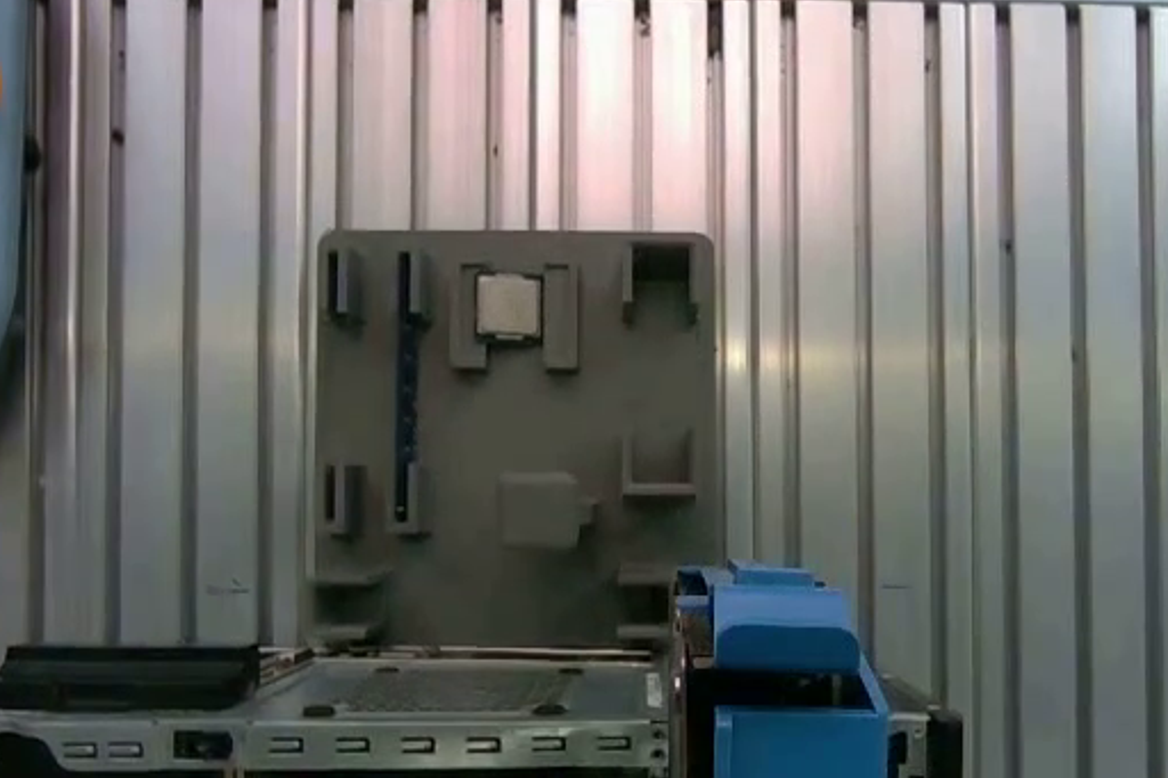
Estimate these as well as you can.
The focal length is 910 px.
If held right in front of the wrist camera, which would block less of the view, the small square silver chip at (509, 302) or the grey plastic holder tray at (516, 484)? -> the small square silver chip
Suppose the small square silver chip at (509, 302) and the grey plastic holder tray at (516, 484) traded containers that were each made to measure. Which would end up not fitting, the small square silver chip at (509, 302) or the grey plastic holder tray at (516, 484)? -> the grey plastic holder tray
